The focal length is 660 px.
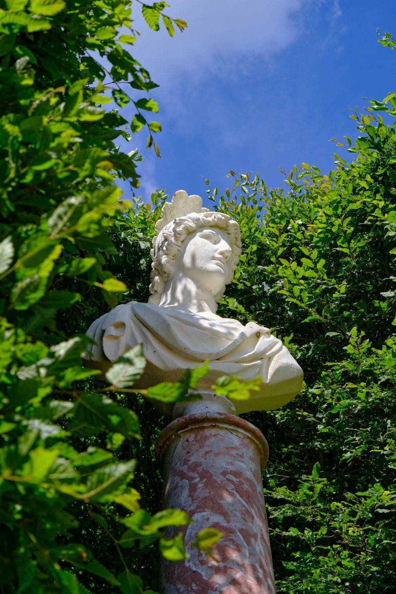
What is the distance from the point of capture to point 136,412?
651 centimetres

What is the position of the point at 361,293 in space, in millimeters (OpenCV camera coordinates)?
(1624, -33, 6547)

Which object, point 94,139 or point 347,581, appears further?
point 347,581

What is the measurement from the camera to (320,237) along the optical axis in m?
6.79

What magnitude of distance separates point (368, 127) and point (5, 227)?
17.3 feet

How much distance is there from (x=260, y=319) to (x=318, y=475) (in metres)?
1.76

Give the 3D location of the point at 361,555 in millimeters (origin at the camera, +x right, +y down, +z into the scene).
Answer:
(1216, 1919, 4891)

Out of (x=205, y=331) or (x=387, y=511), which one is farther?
(x=387, y=511)

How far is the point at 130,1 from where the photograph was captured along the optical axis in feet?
9.82

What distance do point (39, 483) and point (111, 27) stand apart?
6.75 ft

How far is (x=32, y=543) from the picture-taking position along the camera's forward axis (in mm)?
1509

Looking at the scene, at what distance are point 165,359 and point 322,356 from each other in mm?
2943

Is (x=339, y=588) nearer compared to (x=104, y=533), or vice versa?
(x=339, y=588)

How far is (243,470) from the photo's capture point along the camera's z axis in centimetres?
342

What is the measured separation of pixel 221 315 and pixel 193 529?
4.03 m

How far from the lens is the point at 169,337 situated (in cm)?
388

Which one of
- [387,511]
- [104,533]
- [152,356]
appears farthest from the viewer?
[104,533]

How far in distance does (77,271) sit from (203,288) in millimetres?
2846

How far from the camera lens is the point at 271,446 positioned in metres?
6.47

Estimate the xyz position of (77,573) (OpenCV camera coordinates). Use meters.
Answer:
(-0.99, 2.27, 5.41)

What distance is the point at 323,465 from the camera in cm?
614

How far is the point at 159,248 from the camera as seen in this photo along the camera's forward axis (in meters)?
4.86

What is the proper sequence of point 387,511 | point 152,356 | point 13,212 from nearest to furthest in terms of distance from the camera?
point 13,212
point 152,356
point 387,511
